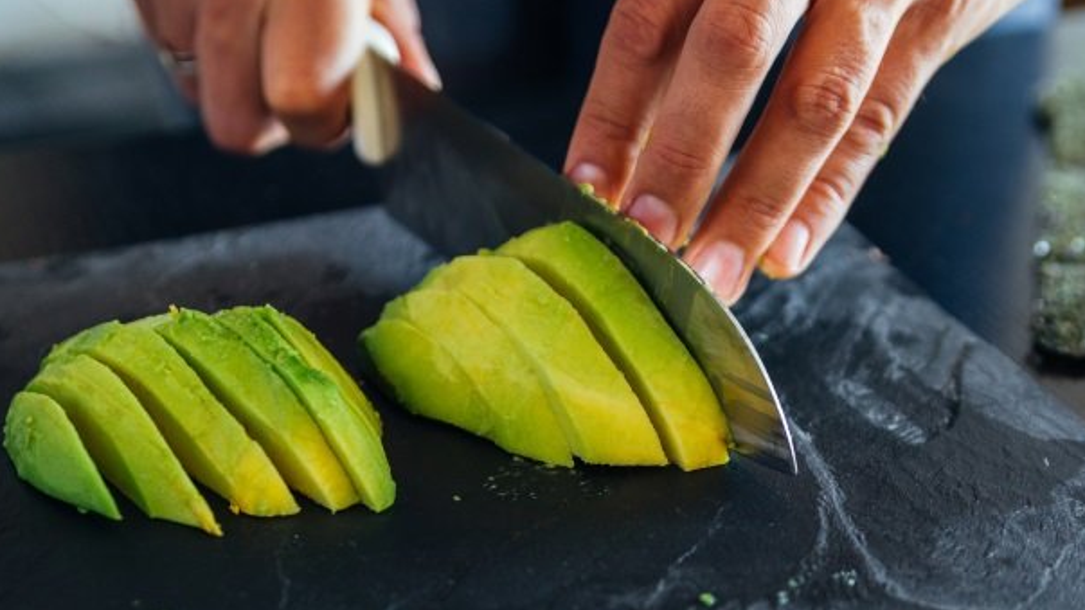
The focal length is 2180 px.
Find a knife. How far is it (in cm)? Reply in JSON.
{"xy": [524, 197], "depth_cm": 56.5}
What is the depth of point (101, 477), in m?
0.51
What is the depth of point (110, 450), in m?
0.51
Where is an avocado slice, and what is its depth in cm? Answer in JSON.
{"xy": [632, 339], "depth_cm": 51.6}
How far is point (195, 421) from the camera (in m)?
0.50
